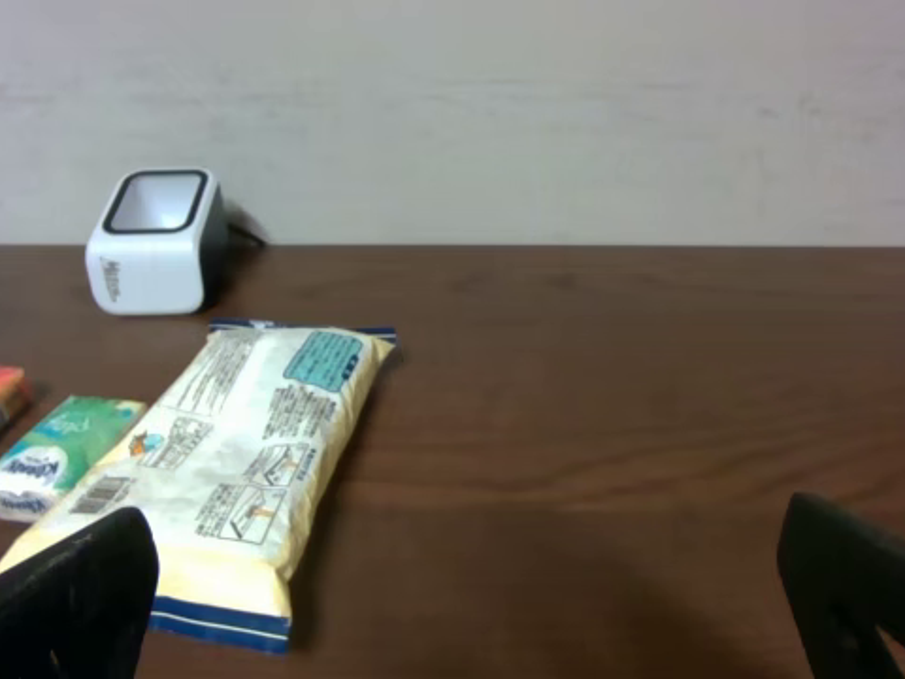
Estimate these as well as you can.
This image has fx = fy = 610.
Operator: Measuring the gap starting at the white barcode scanner at x=157, y=242 and ending at the gripper, which direction would the ruler point, from the camera's view, left or right?
Robot: right
Operator: Suppose I mirror this picture across its vertical axis. Would the long white snack bag at x=221, y=464 then appear on the right or left?
Robot: right
